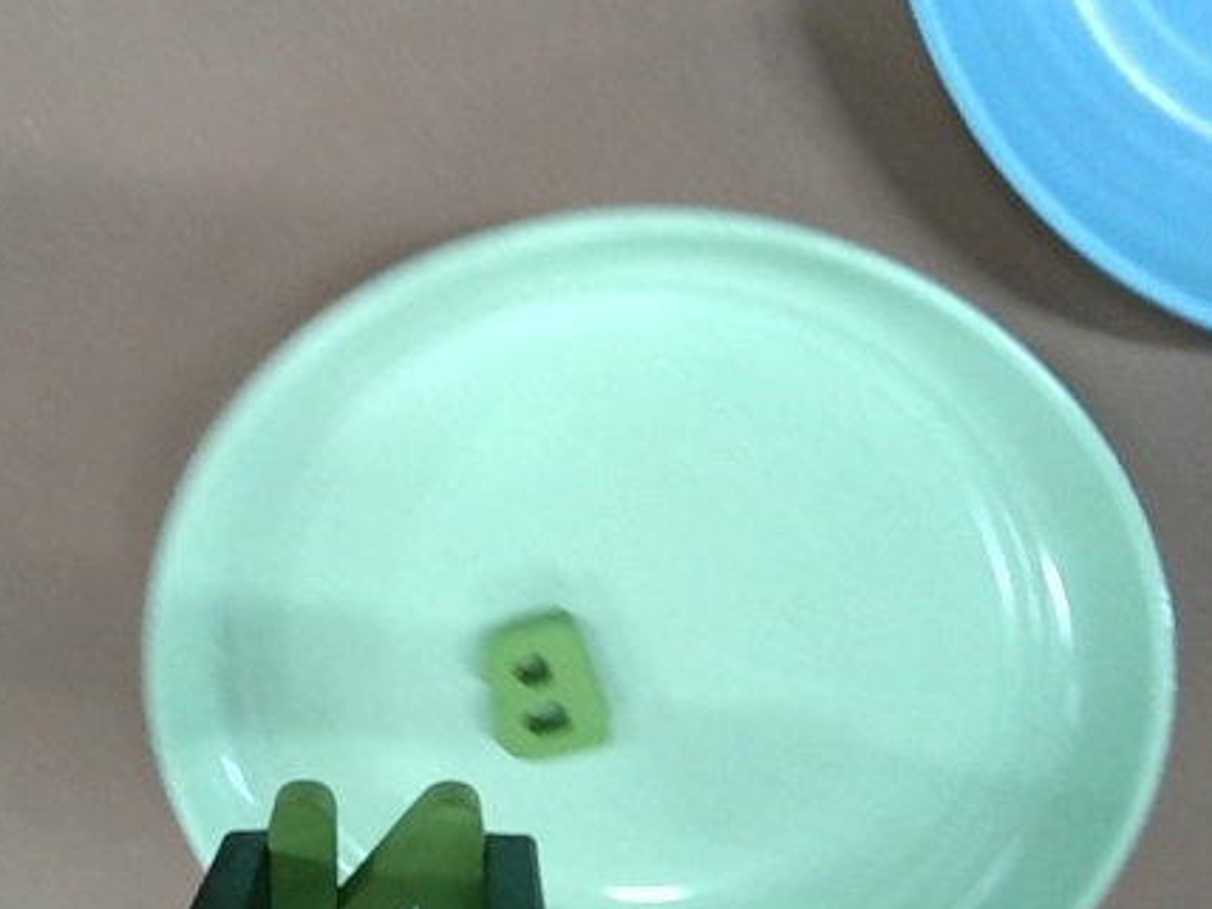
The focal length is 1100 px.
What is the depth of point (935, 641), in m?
0.225
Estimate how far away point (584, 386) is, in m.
0.216
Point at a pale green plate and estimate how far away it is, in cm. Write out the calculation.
Pixel: (848, 553)
Endpoints: (206, 444), (1163, 761)
Size in the image = √((1163 − 206)² + (761 − 444)²) = 1008 px
True size ≈ 19.0 cm
Distance from the camera = focal length × true size / size in the image = 1100 × 19.0 / 1008 = 20.7 cm
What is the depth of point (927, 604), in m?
0.223
